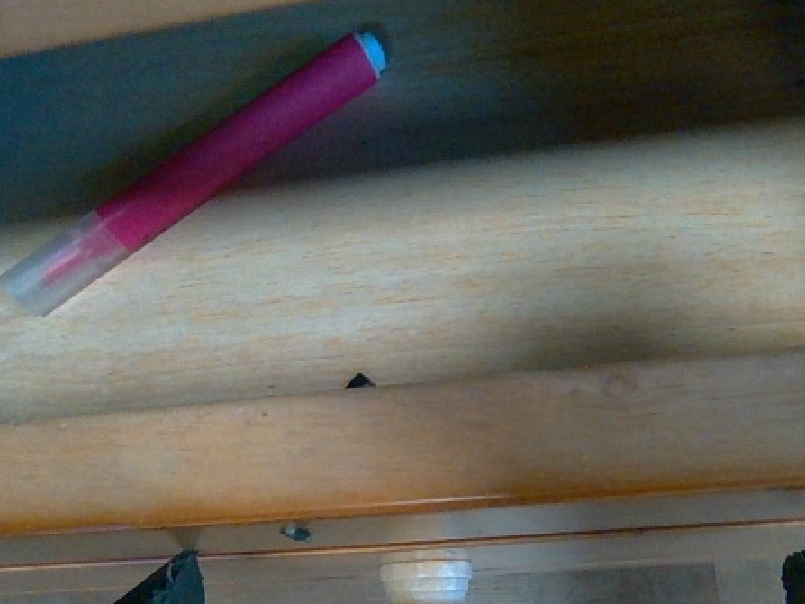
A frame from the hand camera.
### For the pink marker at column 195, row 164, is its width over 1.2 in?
No

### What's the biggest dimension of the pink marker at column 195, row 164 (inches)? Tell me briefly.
About 5.3 in.

